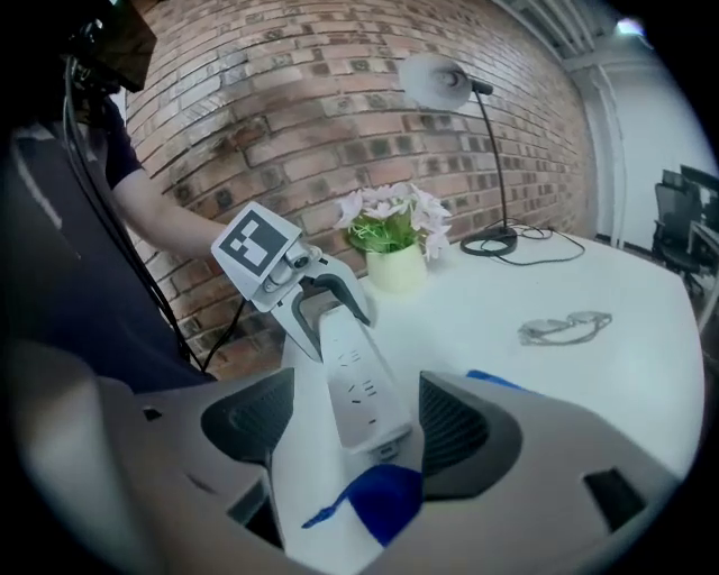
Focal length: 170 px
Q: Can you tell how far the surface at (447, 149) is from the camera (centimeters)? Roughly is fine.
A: 36 cm
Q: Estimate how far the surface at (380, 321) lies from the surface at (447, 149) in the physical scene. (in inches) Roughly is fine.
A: 19 in
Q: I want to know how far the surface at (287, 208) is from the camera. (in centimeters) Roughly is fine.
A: 33 cm
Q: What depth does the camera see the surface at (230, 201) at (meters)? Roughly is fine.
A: 0.29 m
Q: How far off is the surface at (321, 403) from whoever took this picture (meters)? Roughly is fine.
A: 0.16 m
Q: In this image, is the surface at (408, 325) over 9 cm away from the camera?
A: Yes
